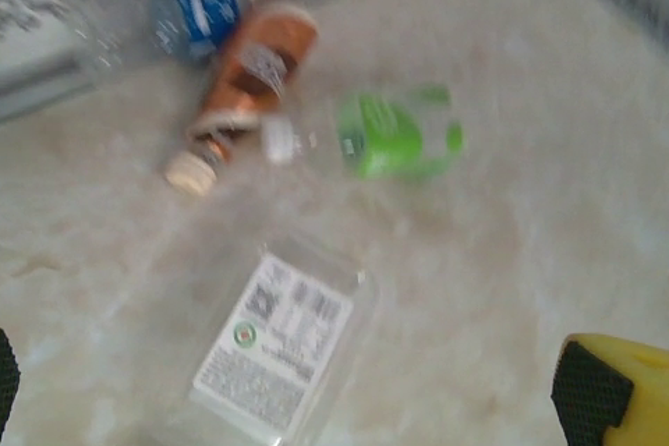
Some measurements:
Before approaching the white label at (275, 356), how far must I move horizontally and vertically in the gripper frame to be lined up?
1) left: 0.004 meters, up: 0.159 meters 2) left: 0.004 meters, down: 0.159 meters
2
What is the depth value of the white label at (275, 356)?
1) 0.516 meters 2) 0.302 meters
2
